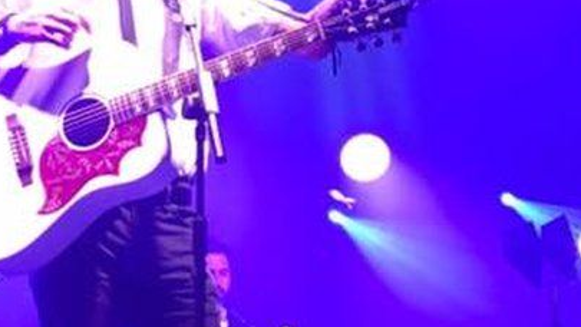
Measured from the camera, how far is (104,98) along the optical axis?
356 centimetres

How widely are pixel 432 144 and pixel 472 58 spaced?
928 mm

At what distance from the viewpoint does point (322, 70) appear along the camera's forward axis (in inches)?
451

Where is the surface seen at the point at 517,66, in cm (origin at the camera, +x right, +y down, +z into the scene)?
(199, -85, 1092)

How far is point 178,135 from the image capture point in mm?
3575

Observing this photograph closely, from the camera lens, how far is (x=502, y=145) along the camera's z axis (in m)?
11.2

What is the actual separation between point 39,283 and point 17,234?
0.17 metres

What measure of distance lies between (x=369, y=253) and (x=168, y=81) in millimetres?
8161

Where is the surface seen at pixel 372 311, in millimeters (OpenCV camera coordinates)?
(751, 1375, 11358)

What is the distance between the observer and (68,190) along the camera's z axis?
344cm

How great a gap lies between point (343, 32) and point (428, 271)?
7893mm

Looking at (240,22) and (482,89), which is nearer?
(240,22)

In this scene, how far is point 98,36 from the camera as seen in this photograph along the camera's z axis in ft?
12.1

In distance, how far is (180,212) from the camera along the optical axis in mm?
3506

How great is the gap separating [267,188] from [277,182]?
0.37 ft

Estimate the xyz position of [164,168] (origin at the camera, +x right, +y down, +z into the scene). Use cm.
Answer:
(-36, 1, 349)

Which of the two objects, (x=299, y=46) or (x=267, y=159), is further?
(x=267, y=159)

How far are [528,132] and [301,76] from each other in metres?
2.17

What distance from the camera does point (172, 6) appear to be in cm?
364

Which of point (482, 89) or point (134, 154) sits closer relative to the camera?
point (134, 154)

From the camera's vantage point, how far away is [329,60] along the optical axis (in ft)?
34.7
